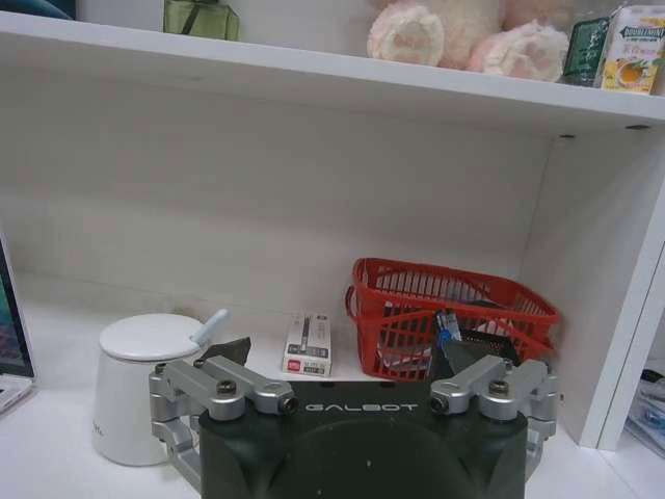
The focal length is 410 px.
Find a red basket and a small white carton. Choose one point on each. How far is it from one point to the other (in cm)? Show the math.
Red basket: at (478, 311), depth ≈ 44.2 cm
Small white carton: at (308, 344), depth ≈ 51.3 cm
Difference in the image plane ≈ 19.6 cm
Depth difference = 51.3 - 44.2 = 7.1 cm
Straight-line distance = √(difference in the image plane² + depth difference²) = √(19.6² + 7.1²) = 20.8 cm
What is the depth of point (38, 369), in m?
0.420
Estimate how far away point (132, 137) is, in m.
0.617
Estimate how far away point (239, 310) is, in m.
0.645
